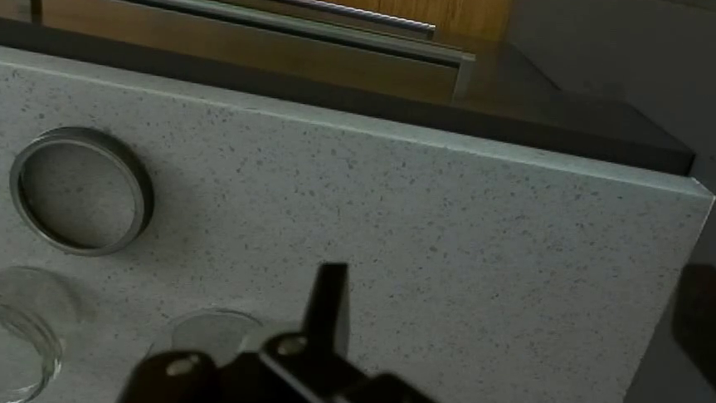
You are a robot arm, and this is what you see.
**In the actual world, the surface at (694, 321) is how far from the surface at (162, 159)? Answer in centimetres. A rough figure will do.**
35 cm

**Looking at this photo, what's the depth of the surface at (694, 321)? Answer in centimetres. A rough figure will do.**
15 cm

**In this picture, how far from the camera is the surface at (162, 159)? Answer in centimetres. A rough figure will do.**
41 cm

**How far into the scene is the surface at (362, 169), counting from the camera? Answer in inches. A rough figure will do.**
16 in

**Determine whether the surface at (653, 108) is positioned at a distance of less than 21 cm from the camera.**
no

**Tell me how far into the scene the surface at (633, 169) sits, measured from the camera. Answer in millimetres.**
423 mm

